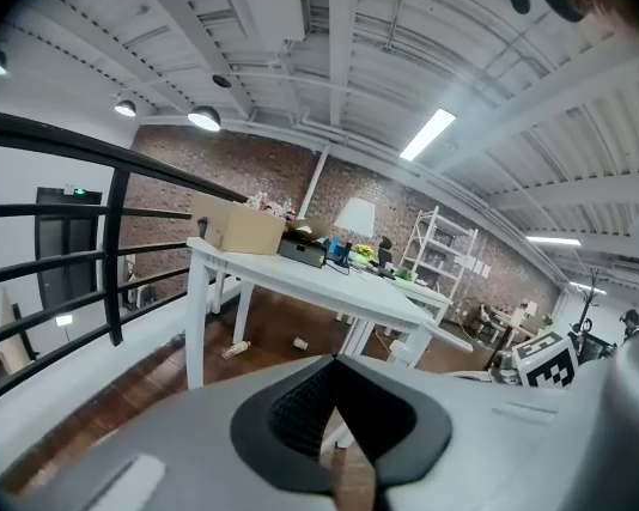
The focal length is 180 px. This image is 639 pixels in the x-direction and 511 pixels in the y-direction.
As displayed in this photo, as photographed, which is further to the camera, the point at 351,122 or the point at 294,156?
the point at 294,156

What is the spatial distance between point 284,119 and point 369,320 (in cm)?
433.6

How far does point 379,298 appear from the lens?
58.0cm

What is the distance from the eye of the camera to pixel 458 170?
2.853 meters

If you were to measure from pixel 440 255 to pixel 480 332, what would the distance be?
2.448 meters

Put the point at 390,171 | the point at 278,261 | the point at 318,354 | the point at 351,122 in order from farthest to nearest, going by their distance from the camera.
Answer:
the point at 390,171, the point at 351,122, the point at 318,354, the point at 278,261

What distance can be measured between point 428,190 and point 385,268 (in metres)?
2.728

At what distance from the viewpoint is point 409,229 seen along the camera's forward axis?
344.0cm

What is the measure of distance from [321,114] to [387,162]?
1.564 metres

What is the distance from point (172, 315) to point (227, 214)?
3.408ft

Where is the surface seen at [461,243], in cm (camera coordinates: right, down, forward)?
(312.1, -31.4, 336.6)

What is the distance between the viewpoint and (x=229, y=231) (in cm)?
48.1

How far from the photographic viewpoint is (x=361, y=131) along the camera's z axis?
10.265 feet

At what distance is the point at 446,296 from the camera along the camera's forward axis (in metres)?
3.482

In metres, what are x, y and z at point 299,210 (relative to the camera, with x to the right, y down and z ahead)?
(-0.388, -0.894, 3.515)

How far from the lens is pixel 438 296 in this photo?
1.261m

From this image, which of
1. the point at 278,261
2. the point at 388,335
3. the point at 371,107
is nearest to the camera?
the point at 278,261

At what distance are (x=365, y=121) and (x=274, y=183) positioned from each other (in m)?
2.060

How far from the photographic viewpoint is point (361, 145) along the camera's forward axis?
2.971 metres

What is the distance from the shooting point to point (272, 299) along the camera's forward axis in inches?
80.31

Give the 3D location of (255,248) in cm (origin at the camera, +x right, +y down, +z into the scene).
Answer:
(-20.9, -2.5, 58.0)

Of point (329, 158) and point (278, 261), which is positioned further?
point (329, 158)
